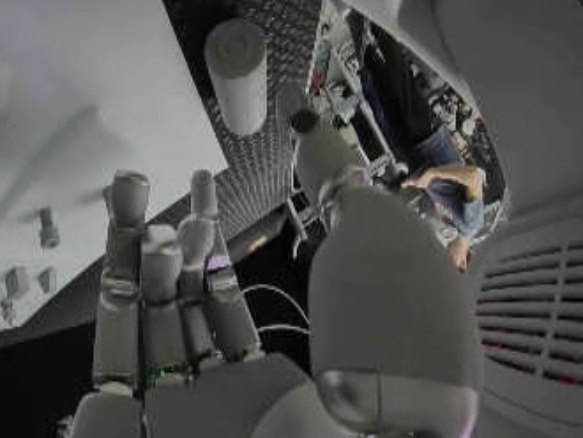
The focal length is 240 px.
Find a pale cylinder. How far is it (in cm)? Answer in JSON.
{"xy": [237, 69], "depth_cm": 10.9}
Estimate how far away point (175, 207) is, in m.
0.276
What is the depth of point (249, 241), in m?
1.659
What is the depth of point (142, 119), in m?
0.126
